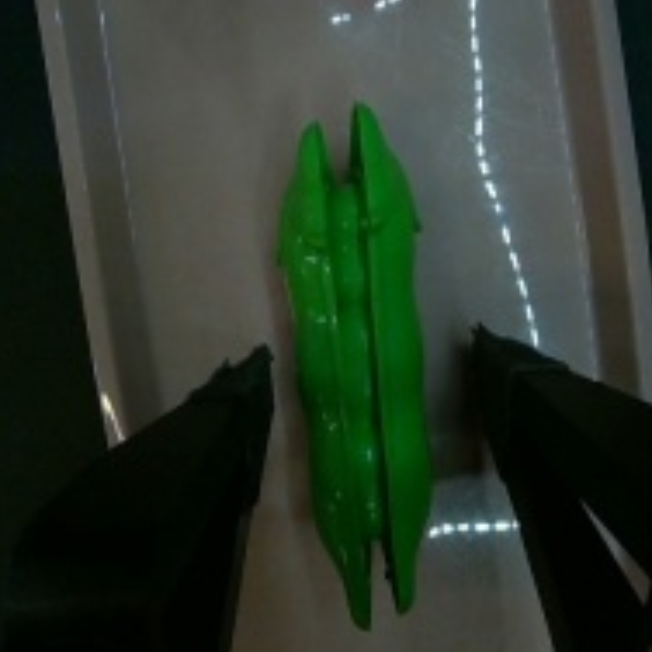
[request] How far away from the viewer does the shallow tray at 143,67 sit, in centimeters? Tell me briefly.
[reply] From where the picture was taken, the shallow tray at 143,67 is about 15.1 centimeters away.
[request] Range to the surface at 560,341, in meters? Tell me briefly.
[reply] The range from the camera to the surface at 560,341 is 0.152 meters.
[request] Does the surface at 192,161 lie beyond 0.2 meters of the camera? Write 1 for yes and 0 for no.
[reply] 0
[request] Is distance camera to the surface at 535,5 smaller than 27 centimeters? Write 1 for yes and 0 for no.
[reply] 1
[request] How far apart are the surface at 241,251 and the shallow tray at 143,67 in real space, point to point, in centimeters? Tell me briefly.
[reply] The straight-line distance between the surface at 241,251 and the shallow tray at 143,67 is 4.7 centimeters.
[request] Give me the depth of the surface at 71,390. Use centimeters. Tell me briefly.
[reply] The surface at 71,390 lies at roughly 15.8 centimeters from the camera.
